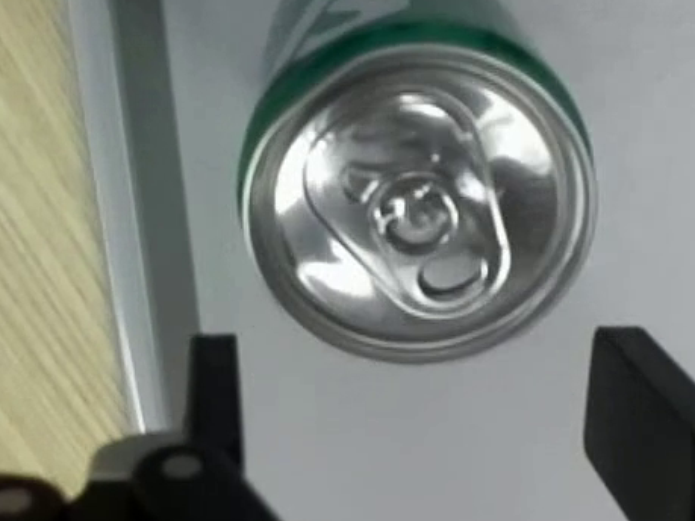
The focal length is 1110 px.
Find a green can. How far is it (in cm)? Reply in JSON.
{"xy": [418, 170], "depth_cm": 16.9}
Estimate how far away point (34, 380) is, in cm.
32.2
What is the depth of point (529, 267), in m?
0.174
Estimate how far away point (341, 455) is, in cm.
31.7
